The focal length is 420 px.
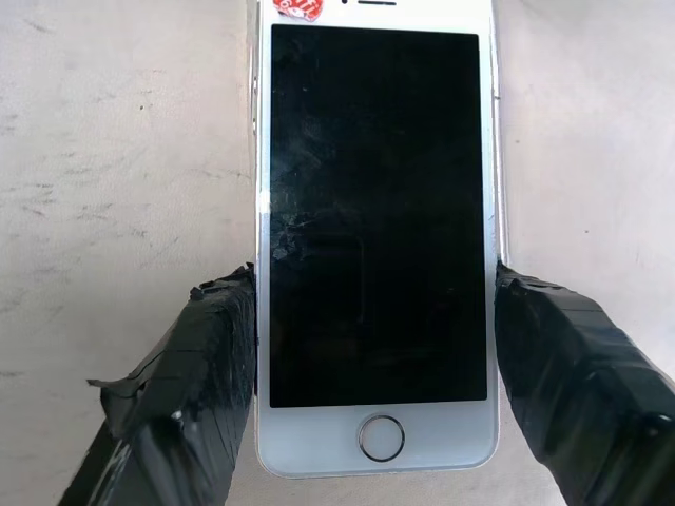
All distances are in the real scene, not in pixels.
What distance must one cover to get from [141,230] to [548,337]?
88 millimetres

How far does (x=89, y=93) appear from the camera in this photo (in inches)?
3.71

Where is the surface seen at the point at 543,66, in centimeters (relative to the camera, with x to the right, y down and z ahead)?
(5.7, -5.0, 11.2)

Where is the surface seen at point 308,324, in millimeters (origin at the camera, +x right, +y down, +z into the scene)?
(-5, 15, 90)

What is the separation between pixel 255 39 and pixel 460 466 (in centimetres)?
10.9

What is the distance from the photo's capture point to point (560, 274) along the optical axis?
111 mm

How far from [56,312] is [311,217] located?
0.062 metres

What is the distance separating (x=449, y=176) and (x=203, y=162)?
0.188 ft

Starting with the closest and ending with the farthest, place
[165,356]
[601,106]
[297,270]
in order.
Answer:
[165,356]
[297,270]
[601,106]

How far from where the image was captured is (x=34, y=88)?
9.3 centimetres

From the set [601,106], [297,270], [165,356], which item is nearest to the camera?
[165,356]

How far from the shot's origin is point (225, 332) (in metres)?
0.071

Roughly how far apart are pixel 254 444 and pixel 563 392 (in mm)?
69

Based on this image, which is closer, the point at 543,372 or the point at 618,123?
the point at 543,372

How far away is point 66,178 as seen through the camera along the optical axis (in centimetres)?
9.4

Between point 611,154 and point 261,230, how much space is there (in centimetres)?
9.8

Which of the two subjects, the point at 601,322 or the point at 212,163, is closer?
the point at 601,322

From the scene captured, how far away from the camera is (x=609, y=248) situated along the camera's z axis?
0.371ft

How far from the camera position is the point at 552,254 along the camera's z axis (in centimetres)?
11.1

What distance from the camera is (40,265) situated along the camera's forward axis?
93mm

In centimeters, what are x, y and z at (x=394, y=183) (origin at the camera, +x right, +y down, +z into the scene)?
(1.4, -1.5, 9.3)

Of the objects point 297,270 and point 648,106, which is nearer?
point 297,270

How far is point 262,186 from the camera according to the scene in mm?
93
